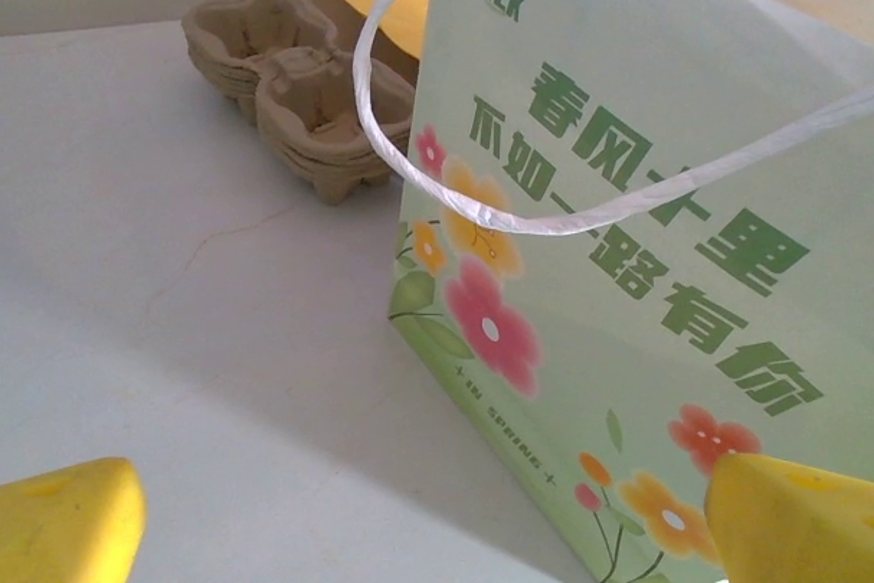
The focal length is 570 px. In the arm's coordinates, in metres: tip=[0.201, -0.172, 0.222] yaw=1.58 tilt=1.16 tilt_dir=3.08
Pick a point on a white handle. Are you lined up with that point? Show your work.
White handle: pixel (843, 111)
Where the gripper would land, going straight down: below the picture
Error right in the picture: about 0.072 m
Error up in the picture: about 0.055 m
Picture right, in the arm's axes = (cos(yaw), sin(yaw)) = (cos(1.58), sin(1.58)) = (-0.009, 1.000)
Picture up, in the arm's axes = (-sin(yaw), cos(yaw)) = (-1.000, -0.009)
Move = error right * picture right + error up * picture up = 0.072 * (-0.009, 1.000) + 0.055 * (-1.000, -0.009) = (-0.056, 0.072) m
Goal = tip + move = (0.201, -0.172) + (-0.056, 0.072) = (0.145, -0.100) m
Distance to move = sqrt((-0.056)^2 + 0.072^2) = 0.091 m
Lined up (within 0.02 m)? 0.091 >= 0.02, so no
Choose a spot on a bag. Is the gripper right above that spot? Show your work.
Bag: pixel (687, 333)
Where the gripper would land, going straight down: below the picture
Error right in the picture: about 0.083 m
Error up in the picture: about 0.058 m
Picture right, in the arm's axes = (cos(yaw), sin(yaw)) = (cos(1.58), sin(1.58)) = (-0.009, 1.000)
Picture up, in the arm's axes = (-sin(yaw), cos(yaw)) = (-1.000, -0.009)
Move = error right * picture right + error up * picture up = 0.083 * (-0.009, 1.000) + 0.058 * (-1.000, -0.009) = (-0.059, 0.082) m
Goal = tip + move = (0.201, -0.172) + (-0.059, 0.082) = (0.142, -0.090) m
Distance to move = sqrt((-0.059)^2 + 0.082^2) = 0.101 m
Lined up (within 0.02 m)? 0.101 >= 0.02, so no
